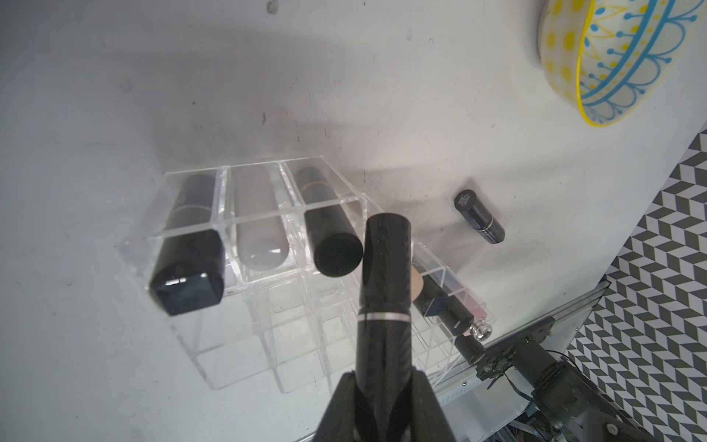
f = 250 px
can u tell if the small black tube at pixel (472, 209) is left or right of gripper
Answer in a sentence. For the small black tube at pixel (472, 209), it's right.
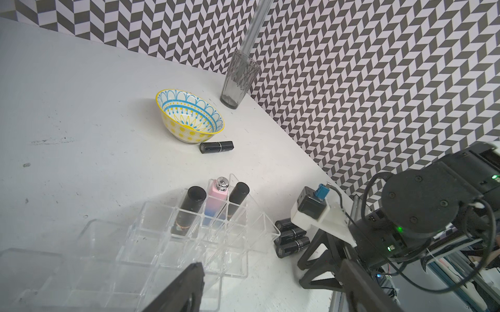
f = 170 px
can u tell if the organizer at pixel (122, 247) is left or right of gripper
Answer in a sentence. For the organizer at pixel (122, 247), it's left.
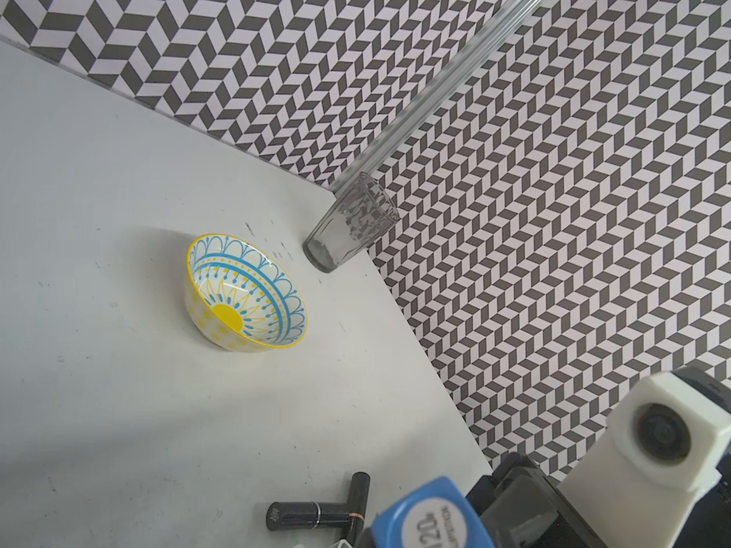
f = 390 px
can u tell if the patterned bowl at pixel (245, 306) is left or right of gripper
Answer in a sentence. For the patterned bowl at pixel (245, 306), it's left.
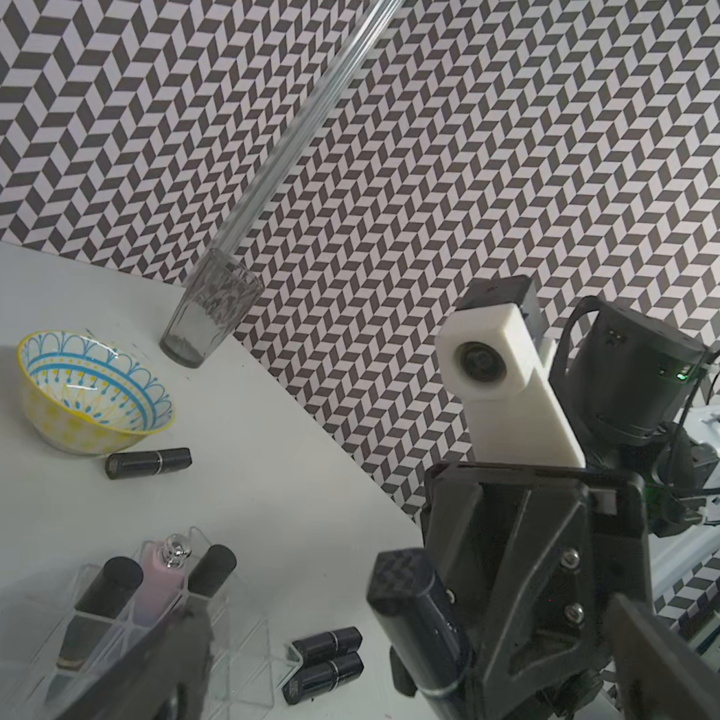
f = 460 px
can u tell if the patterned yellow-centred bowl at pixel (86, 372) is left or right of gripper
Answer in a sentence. For the patterned yellow-centred bowl at pixel (86, 372), it's left.
